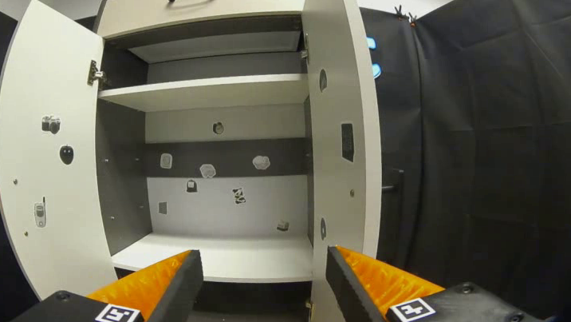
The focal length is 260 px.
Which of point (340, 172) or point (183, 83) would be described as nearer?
point (340, 172)

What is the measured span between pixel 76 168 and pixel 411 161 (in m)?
1.27

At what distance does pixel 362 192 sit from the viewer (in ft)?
0.77

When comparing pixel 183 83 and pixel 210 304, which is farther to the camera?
pixel 210 304

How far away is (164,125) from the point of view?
0.77 meters

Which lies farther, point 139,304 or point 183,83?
point 183,83

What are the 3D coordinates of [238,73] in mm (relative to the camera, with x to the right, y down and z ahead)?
(-145, -314, 758)

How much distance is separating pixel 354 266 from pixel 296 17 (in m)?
0.56

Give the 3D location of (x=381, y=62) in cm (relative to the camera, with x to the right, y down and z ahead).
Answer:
(47.2, -51.5, 108.4)

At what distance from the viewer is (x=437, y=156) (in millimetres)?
1060

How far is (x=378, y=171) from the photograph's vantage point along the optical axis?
0.22m

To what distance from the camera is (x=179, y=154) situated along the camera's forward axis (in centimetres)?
78.2

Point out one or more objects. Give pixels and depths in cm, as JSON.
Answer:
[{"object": "cabinet", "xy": [218, 123], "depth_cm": 79.0}]

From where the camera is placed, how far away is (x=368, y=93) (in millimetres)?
218

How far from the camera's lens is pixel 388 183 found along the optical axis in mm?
1129

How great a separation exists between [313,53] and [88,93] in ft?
1.59

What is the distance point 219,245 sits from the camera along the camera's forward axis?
0.71 metres

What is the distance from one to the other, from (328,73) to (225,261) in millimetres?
549
